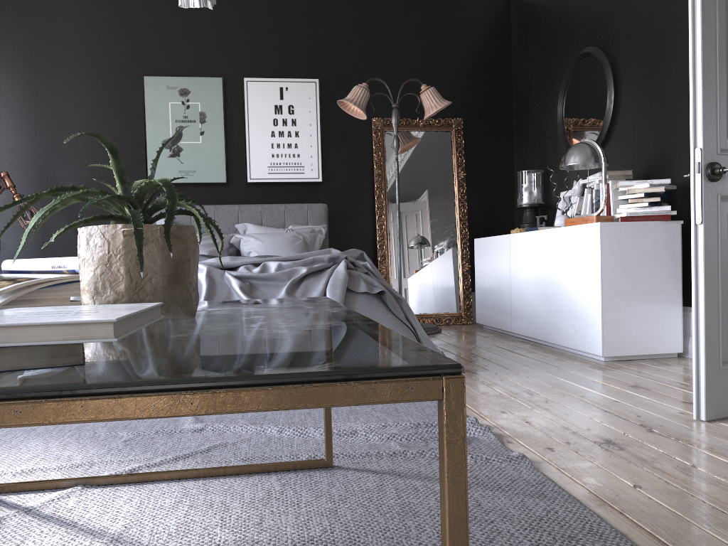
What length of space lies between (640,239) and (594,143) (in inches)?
28.7

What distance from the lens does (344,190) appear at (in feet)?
21.7

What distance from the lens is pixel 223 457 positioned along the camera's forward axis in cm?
221

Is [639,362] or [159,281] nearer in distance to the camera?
[159,281]

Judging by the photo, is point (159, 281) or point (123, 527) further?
point (123, 527)

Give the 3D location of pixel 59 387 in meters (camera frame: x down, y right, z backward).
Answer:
(0.09, -0.28, -0.58)

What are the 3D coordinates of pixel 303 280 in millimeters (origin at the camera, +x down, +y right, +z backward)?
(-32, -369, -3873)

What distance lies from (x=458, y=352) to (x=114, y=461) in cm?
286

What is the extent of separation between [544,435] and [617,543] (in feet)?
3.06

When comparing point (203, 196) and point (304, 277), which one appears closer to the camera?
point (304, 277)

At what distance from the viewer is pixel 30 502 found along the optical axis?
182cm

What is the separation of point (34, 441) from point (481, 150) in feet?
17.9

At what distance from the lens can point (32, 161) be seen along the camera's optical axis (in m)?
6.13

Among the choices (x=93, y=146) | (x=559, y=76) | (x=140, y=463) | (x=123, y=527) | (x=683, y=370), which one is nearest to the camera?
(x=123, y=527)

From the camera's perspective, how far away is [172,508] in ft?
5.73

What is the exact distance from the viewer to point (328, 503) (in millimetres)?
1750

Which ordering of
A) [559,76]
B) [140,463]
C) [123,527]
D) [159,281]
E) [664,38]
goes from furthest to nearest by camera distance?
[559,76]
[664,38]
[140,463]
[123,527]
[159,281]

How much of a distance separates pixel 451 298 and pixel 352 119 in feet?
7.02

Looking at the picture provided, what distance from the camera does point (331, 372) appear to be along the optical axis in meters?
0.61

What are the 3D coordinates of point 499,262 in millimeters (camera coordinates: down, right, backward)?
(-205, 1209, -5626)

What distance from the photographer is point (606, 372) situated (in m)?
3.65

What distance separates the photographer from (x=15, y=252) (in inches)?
241

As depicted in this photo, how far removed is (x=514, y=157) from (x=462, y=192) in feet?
2.42
